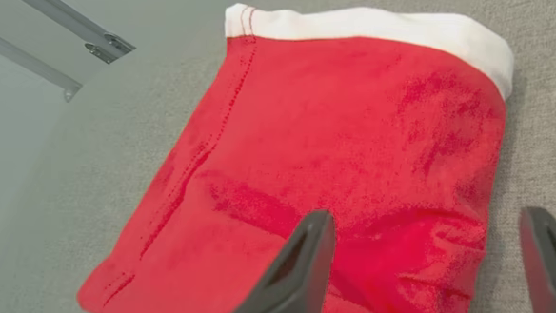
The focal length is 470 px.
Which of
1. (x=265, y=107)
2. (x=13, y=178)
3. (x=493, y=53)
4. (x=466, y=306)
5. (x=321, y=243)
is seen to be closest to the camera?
(x=321, y=243)

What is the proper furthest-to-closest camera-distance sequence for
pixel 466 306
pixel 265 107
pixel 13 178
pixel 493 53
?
pixel 13 178
pixel 265 107
pixel 493 53
pixel 466 306

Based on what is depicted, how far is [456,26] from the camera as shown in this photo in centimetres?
17.5

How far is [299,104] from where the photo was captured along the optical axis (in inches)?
7.76

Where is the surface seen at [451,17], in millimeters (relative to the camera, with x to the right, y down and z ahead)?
(68, -56, 179)

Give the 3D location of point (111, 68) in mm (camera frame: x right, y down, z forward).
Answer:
(-173, -95, 583)

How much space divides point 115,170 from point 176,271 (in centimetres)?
25.1

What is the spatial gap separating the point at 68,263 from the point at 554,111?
0.362m

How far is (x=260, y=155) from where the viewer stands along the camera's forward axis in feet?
0.639

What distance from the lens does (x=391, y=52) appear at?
0.597 ft

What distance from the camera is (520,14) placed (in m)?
0.213

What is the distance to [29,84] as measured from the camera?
3.401 ft

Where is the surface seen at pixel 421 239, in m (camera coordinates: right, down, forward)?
(0.047, 0.028, 0.151)

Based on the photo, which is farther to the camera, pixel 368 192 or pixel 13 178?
pixel 13 178

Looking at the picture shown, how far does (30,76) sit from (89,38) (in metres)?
0.149

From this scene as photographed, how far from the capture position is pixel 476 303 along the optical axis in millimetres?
159

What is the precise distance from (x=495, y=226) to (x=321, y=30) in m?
0.112

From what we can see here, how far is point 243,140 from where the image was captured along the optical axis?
0.669 ft

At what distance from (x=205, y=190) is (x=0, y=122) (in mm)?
899

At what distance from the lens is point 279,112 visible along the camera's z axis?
201 mm

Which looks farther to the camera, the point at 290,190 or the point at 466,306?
the point at 290,190

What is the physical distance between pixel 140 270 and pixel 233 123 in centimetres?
6.9

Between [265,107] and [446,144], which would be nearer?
[446,144]
